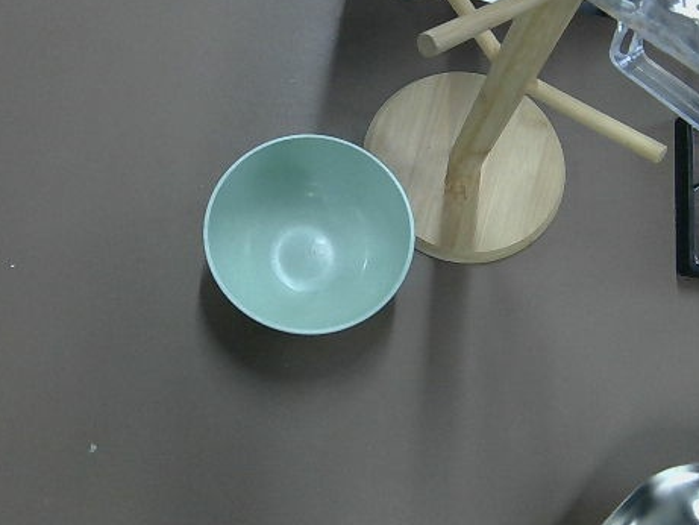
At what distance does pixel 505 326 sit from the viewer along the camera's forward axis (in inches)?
19.49

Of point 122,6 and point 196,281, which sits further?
point 122,6

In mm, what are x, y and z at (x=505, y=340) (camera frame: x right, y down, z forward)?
(108, 54, 492)

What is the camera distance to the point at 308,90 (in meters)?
0.536

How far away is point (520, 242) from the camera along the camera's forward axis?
1.655 feet

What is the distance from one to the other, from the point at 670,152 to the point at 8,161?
0.498m

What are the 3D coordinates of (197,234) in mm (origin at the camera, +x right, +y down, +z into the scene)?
(-109, -20, 499)

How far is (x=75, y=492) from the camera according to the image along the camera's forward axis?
17.60 inches

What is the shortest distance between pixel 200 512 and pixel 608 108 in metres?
0.419

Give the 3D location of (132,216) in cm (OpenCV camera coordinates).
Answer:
(-15.6, -3.3, 49.9)

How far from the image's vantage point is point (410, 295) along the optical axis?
497 millimetres

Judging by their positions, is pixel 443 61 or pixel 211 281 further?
pixel 443 61

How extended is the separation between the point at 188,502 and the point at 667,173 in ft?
1.370

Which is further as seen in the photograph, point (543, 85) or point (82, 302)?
point (82, 302)

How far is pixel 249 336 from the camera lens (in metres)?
0.481

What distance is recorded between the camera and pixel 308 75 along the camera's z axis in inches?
21.25

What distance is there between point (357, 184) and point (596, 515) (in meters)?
0.266

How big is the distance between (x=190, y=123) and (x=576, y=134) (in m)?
0.296

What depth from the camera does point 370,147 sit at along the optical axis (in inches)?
20.32

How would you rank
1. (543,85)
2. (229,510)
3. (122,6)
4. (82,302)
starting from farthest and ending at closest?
(122,6)
(82,302)
(229,510)
(543,85)

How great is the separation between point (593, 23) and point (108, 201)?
40.9 centimetres

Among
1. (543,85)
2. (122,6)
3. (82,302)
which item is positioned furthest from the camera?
(122,6)

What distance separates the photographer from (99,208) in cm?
49.9
